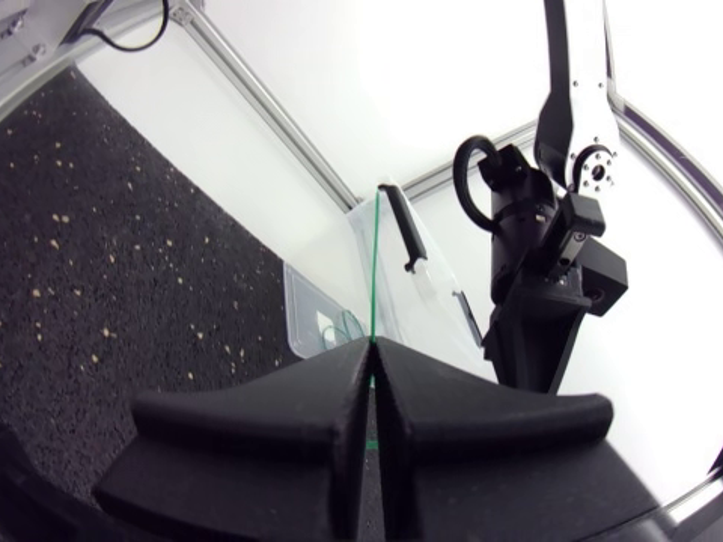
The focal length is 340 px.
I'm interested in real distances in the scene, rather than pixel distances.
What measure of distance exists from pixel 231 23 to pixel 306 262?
0.484m

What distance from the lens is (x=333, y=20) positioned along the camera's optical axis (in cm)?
52.6

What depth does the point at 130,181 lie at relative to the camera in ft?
0.809

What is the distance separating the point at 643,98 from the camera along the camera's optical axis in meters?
0.507

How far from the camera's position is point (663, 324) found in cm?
43.8

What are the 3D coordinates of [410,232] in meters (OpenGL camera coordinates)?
(0.047, 0.037, -0.325)

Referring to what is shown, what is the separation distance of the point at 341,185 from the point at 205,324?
0.598 m

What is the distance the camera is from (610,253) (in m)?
0.195

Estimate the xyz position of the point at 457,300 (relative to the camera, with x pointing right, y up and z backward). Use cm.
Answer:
(16.3, -5.1, -57.0)

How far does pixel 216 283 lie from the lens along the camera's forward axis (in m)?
0.311

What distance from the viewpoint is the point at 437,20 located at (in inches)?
21.53

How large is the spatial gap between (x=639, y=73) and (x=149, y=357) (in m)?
0.953

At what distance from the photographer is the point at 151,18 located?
335 mm

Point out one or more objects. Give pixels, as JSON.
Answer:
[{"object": "tie", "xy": [374, 274]}]

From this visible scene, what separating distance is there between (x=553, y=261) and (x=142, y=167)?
34.1cm

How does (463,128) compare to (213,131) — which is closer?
(213,131)

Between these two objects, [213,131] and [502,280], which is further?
[213,131]

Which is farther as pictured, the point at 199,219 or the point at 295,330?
the point at 295,330
